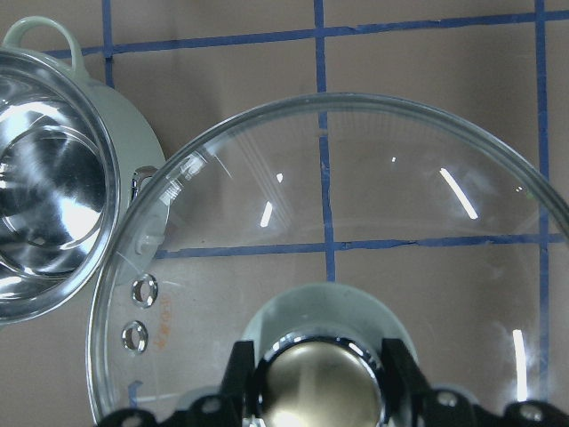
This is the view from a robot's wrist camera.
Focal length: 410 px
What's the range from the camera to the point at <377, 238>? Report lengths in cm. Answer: 46.1
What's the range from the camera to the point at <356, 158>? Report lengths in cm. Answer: 44.8
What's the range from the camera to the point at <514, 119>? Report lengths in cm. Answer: 44.2
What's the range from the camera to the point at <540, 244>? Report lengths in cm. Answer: 44.9
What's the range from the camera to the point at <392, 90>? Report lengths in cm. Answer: 44.9
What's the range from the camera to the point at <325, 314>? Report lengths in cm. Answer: 15.4
